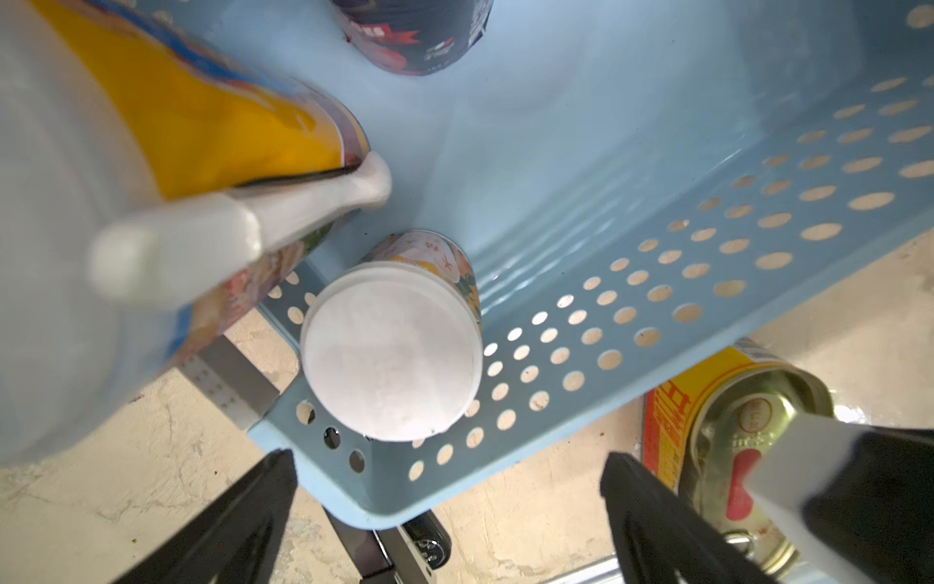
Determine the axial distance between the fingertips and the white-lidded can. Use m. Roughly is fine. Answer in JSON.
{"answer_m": 0.03}
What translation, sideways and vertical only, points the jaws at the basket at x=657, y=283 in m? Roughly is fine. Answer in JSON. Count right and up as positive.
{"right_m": 0.08, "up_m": 0.03}
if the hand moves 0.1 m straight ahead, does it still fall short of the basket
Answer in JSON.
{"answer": false}
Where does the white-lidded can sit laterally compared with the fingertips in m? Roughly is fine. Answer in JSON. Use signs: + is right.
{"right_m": -0.02}
